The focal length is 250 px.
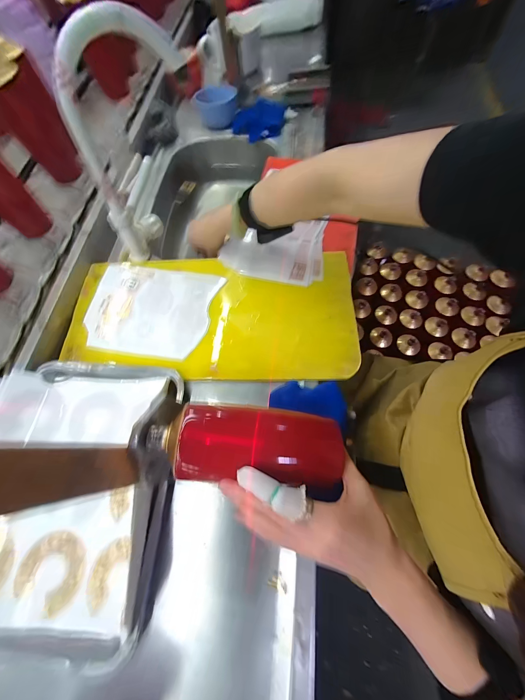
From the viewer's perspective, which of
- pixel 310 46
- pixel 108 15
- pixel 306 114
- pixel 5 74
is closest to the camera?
pixel 108 15

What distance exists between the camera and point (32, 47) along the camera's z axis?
0.60 m

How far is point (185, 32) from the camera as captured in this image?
0.90 meters

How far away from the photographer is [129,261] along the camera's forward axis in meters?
0.49

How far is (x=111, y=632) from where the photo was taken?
0.939 ft

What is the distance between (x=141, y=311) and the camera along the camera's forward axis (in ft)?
1.45

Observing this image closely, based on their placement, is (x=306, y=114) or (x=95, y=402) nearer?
(x=95, y=402)

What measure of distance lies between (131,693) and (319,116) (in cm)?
120.7

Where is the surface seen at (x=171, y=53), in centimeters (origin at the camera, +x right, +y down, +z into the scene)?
(-12.4, -40.3, 32.9)

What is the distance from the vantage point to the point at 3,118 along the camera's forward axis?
45.9 centimetres

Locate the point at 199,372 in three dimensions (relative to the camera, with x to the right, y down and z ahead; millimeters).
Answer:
(-102, 35, 395)

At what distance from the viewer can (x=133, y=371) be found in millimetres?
398

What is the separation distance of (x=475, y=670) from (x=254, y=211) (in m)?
0.53

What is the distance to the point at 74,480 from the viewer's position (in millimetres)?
183

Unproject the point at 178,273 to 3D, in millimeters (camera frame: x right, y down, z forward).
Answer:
(-161, -147, 466)

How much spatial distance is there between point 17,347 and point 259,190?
18.70 inches

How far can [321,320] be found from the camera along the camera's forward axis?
1.355 ft

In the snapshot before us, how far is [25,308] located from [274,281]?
44.7 cm

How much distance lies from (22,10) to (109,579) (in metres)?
1.15

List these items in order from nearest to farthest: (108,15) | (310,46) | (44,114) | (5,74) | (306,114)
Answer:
(108,15) < (5,74) < (44,114) < (306,114) < (310,46)

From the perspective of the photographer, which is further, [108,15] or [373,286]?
[373,286]

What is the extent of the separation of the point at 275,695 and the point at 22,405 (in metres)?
0.50

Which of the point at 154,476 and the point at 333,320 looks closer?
the point at 154,476
